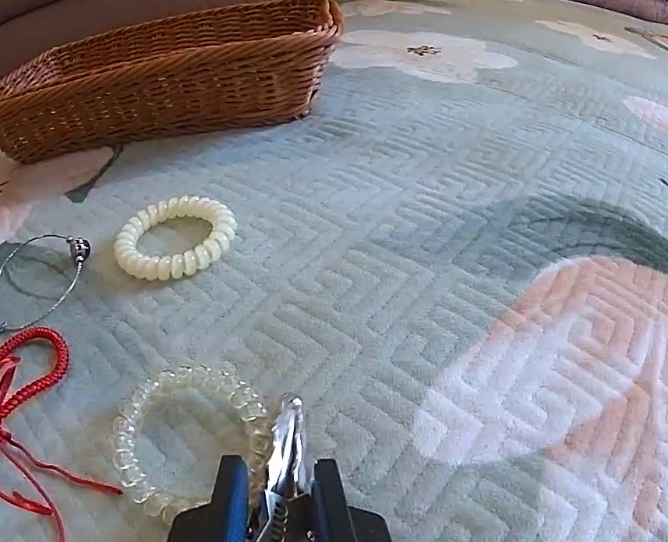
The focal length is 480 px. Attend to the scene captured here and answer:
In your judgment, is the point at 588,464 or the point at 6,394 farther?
the point at 6,394

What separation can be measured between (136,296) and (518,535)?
164mm

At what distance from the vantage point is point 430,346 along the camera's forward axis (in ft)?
0.515

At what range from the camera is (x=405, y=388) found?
0.477 ft

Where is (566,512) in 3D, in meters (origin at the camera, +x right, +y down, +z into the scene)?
(0.067, 0.064, 0.110)

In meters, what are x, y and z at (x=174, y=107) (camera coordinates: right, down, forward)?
(-0.099, -0.109, 0.286)

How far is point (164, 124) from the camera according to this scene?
0.298 metres

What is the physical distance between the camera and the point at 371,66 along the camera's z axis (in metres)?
0.398

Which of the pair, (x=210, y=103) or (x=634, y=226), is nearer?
(x=634, y=226)

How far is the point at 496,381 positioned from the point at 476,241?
72 mm

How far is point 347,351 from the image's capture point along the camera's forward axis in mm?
158

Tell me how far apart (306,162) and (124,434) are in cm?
17.5

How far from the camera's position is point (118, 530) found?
0.364 ft

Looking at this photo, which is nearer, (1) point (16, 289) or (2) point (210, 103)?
(1) point (16, 289)

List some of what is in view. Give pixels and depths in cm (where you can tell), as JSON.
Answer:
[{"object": "silver hair clip", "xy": [283, 494], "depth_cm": 11.3}, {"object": "clear coil bracelet", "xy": [189, 439]}]

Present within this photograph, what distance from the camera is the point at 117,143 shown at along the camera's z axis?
1.014 feet

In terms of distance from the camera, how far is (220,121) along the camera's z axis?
0.984ft

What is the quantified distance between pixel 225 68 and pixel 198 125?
0.178ft
